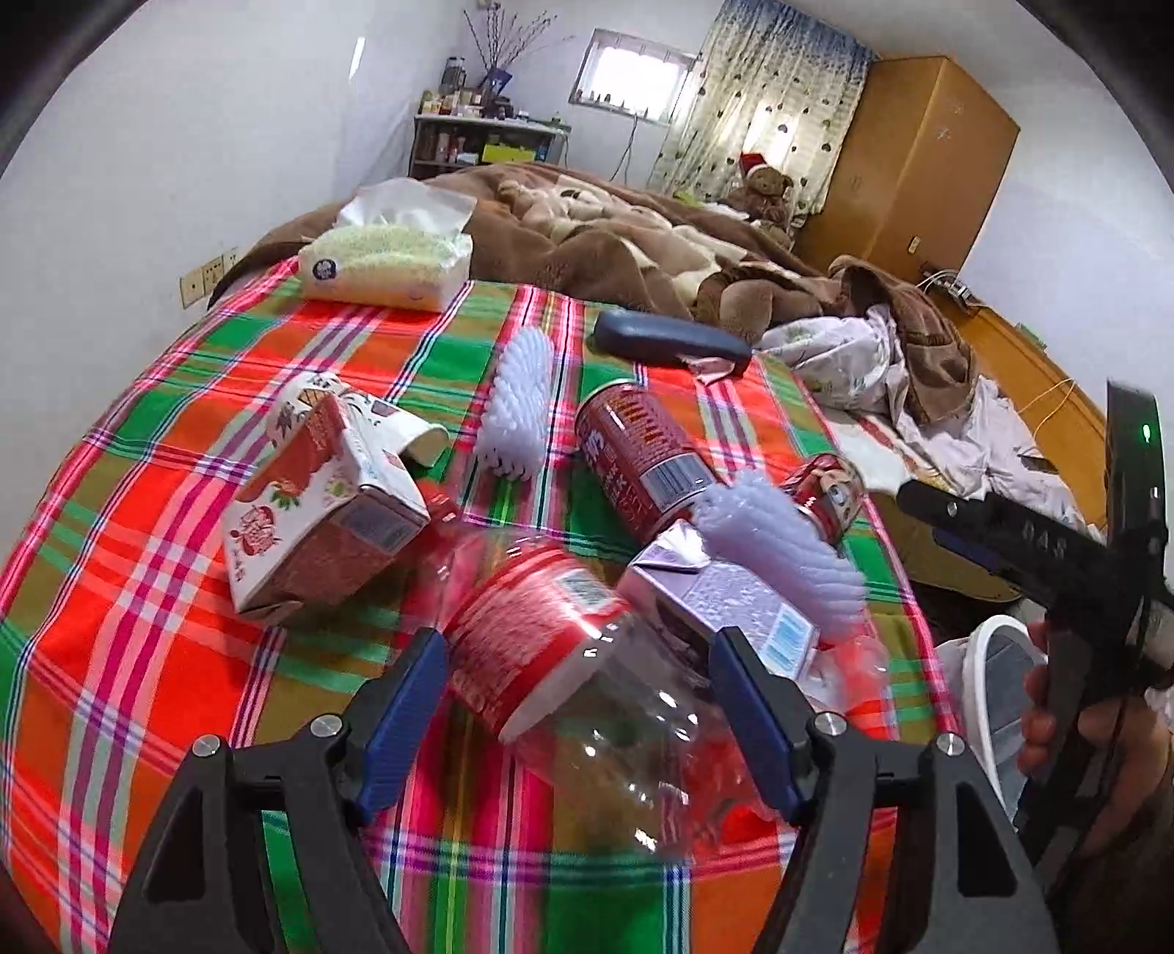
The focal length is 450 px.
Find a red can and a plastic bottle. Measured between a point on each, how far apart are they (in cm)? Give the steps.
Red can: at (642, 455), depth ≈ 19.5 cm
Plastic bottle: at (552, 660), depth ≈ 11.0 cm
Gap across the image ≈ 7.1 cm
Depth gap = 19.5 − 11.0 = 8.5 cm
Distance = √(gap across the image² + depth gap²) = √(7.1² + 8.5²) = 11.1 cm
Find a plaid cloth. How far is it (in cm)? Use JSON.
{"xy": [462, 869], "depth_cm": 10.9}
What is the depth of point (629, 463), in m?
0.20
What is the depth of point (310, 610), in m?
0.14
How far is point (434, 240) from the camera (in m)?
0.31
